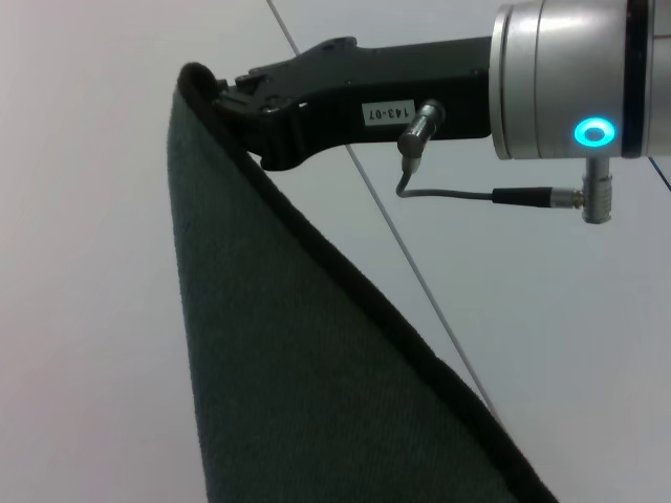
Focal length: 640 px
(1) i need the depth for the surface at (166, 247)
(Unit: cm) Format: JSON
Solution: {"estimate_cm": 46.6}
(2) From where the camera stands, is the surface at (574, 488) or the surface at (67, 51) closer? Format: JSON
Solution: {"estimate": "surface at (67, 51)"}
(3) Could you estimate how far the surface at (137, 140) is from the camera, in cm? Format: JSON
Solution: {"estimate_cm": 48.2}
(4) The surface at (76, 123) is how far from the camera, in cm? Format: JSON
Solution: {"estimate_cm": 46.8}
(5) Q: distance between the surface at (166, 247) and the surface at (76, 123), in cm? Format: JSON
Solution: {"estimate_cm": 11.2}
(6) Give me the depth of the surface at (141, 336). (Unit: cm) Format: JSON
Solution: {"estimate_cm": 44.8}
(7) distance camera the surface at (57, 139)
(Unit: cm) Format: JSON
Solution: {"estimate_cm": 45.9}
